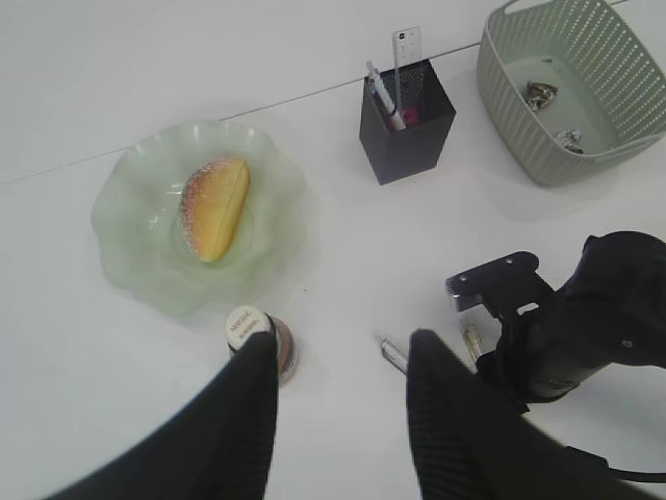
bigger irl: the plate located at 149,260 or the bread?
The plate
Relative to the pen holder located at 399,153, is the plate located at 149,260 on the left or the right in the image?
Left
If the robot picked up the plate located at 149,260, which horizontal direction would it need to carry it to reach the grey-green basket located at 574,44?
Right
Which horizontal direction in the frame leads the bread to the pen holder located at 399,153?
Right
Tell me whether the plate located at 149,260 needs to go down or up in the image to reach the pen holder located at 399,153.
Up
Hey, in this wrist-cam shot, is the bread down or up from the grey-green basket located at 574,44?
Down
